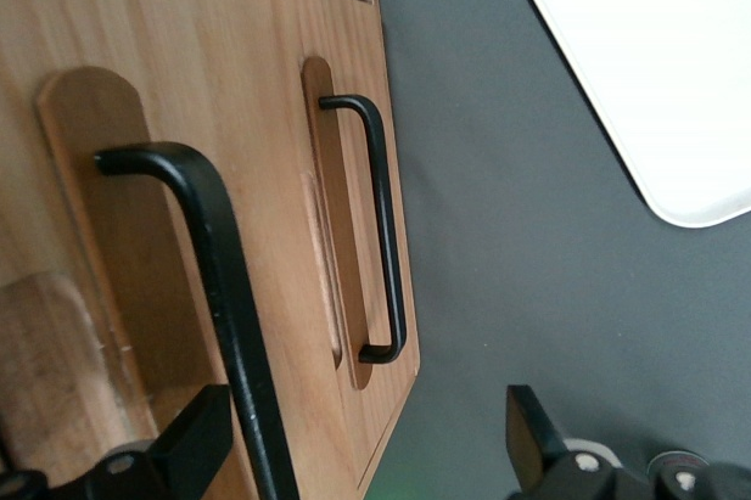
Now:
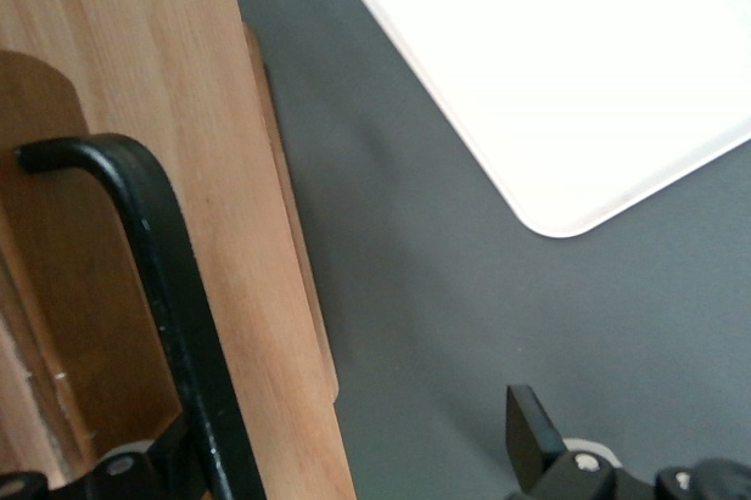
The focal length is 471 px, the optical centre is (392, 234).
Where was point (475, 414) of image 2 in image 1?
[561, 393]
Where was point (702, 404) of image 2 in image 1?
out of view
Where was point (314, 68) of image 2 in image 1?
[443, 30]
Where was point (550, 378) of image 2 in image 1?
[648, 364]
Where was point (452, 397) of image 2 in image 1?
[539, 375]
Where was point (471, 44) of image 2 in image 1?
[628, 19]
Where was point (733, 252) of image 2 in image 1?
out of view
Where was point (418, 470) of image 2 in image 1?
[490, 442]
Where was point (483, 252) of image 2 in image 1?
[600, 235]
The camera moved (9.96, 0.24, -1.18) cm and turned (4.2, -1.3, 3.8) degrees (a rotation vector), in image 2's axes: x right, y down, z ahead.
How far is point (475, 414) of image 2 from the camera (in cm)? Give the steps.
Match in image 1: (561, 393)
Lens distortion: small
Without the rotation = (561, 393) rotated by (-4.2, 1.3, -3.8) degrees = (590, 422)
Parallax in x = 590 - 475 = 115 px
Pixels from centre = 590 - 392 = 198 px
Depth = (focal length × move right - pixels from centre × move ahead) / parallax = (471 × 9.96 - 198 × (-1.18)) / 115 = (4691.16 - (-233.64)) / 115 = 4924.8 / 115 = 42.8 cm
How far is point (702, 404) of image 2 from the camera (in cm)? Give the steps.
Match in image 1: out of view, so can't triangulate
Estimated depth ≈ 35.5 cm
